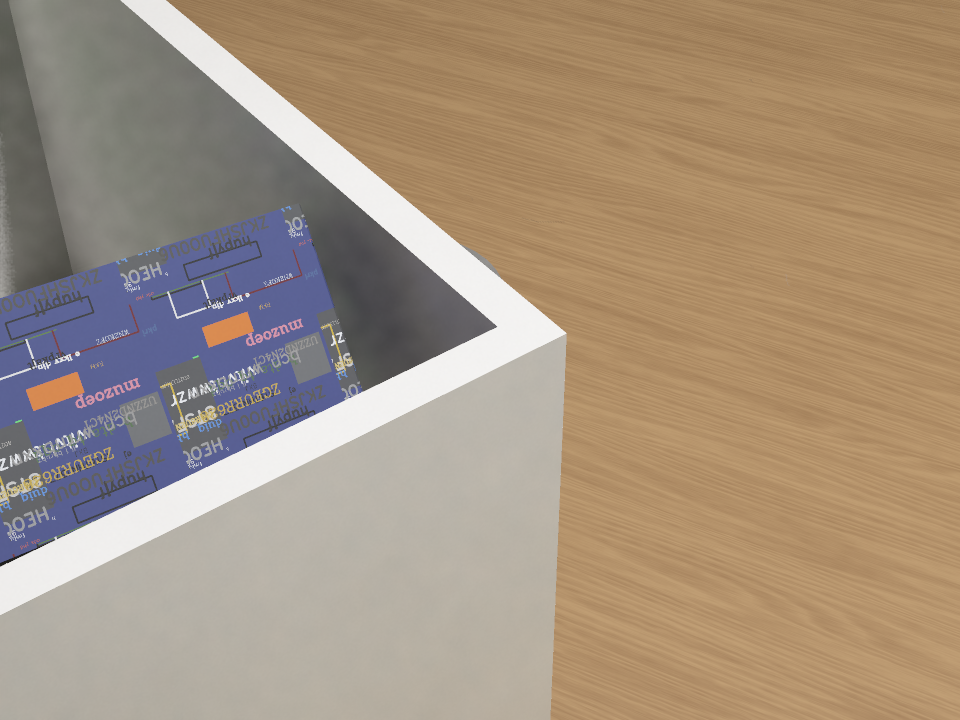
Please tell me whether point (385, 706) or point (60, 71) is farther from the camera. Tell me briefly. Probably point (60, 71).
What distance separates point (417, 477) from the camera, in inches? Roughly is fine. Tell me briefly. That's 16 in.
Distance from point (289, 381) to point (417, 477), in inches? Roughly is fine. Tell me briefly. 2 in
Determine whether point (83, 189) is positioned at a distance of less than 47 in from the camera. Answer yes or no. yes
Could you figure out which of point (198, 109) and point (82, 354) is farther away? Tell me briefly. It's point (198, 109).
depth from camera for point (289, 381)
[inches] Roughly is fine. Tell me briefly. The depth is 17 in.
